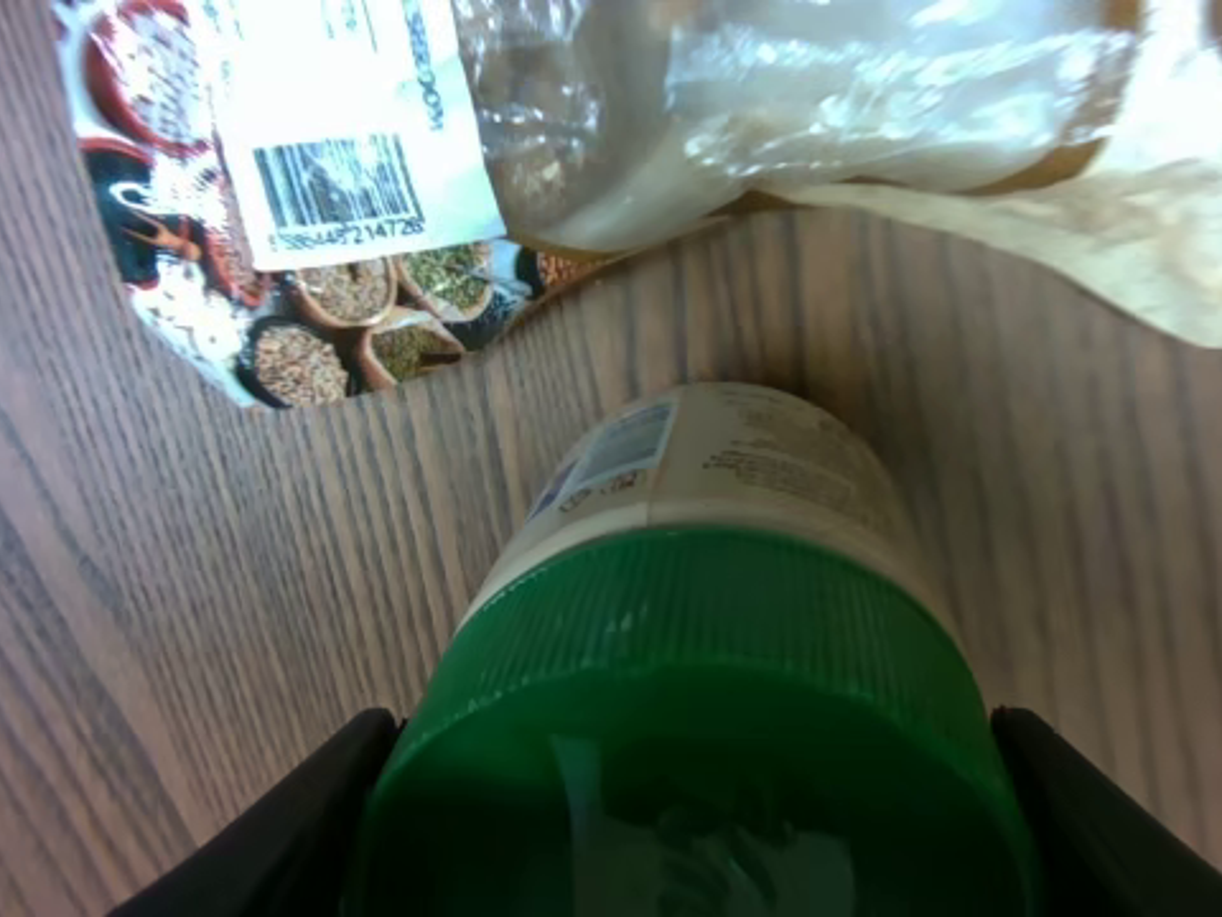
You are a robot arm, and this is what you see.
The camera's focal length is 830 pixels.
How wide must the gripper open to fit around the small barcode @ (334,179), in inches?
0.4

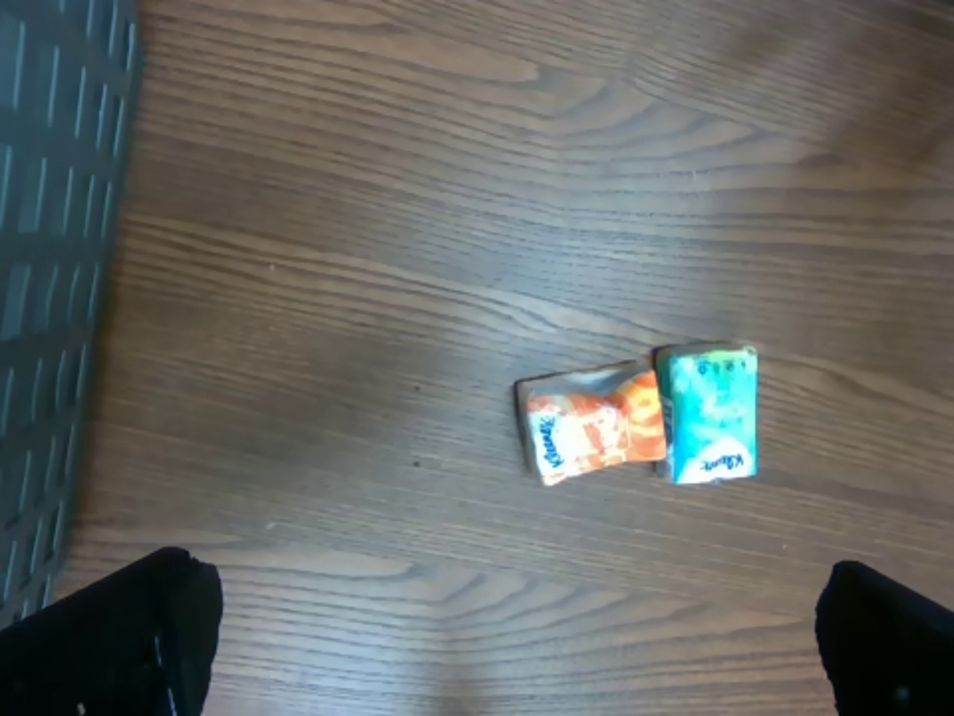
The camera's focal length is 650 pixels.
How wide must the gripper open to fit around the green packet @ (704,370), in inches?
2.0

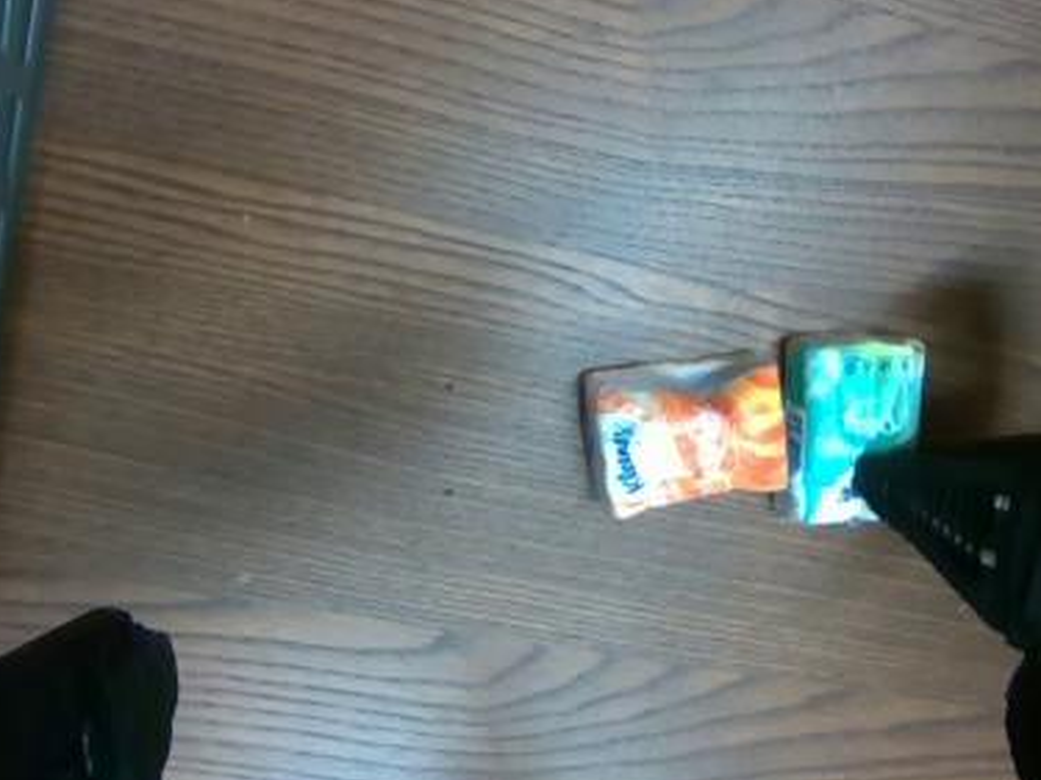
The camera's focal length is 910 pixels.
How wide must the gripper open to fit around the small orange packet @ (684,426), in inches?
2.9

